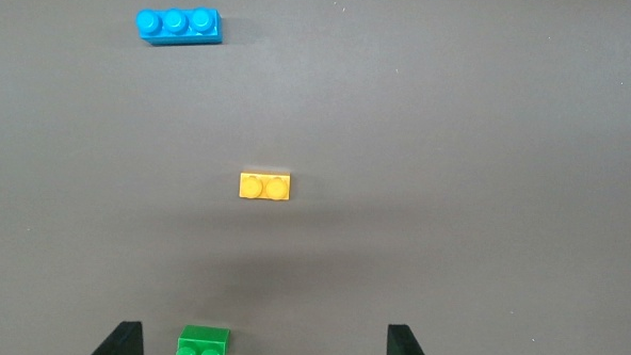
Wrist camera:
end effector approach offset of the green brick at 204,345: 36.8 cm.
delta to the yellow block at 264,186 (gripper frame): 2.6 cm left, 1.8 cm up, 36.1 cm forward.
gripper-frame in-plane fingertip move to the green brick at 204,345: 10.9 cm left, 19.7 cm down.
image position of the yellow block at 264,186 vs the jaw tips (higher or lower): Higher.
